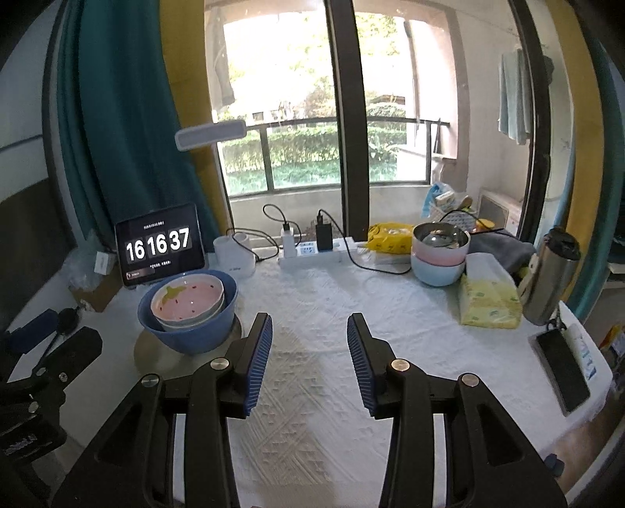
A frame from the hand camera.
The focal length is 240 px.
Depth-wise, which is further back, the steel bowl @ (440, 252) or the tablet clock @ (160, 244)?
In terms of distance to the camera, between the steel bowl @ (440, 252) and the tablet clock @ (160, 244) the larger belongs to the tablet clock.
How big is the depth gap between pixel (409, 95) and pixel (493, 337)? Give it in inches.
The extra depth of pixel (409, 95) over pixel (493, 337) is 62 in.
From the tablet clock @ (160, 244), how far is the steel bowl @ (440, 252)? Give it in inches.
The distance of the tablet clock @ (160, 244) from the steel bowl @ (440, 252) is about 25 in.
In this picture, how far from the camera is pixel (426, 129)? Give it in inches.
From the lens, pixel (426, 129) is about 75 in away.
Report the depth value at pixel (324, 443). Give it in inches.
Measured from the camera, pixel (324, 443) is 9 in away.
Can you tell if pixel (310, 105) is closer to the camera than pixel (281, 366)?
no
